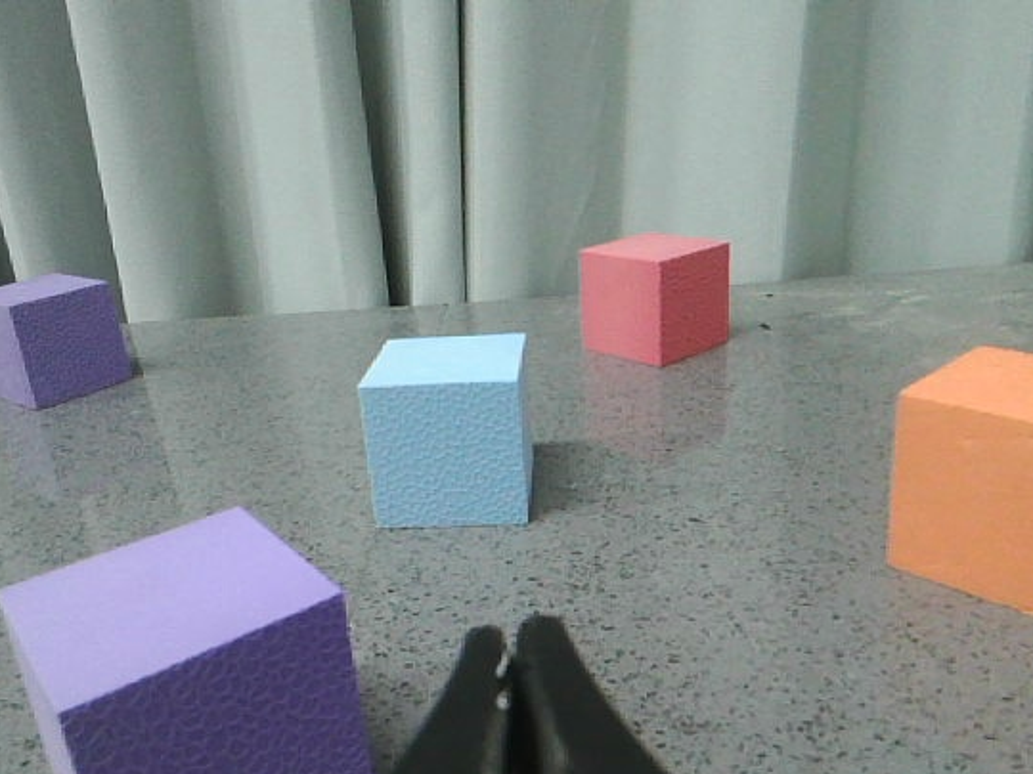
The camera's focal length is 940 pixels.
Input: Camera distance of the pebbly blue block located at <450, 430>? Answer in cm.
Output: Somewhere near 35.2 centimeters.
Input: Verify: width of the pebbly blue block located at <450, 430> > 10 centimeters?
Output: nope
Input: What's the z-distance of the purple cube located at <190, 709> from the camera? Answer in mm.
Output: I'd estimate 197 millimeters.
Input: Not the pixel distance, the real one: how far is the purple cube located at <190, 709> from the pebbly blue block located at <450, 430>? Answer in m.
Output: roughly 0.172 meters
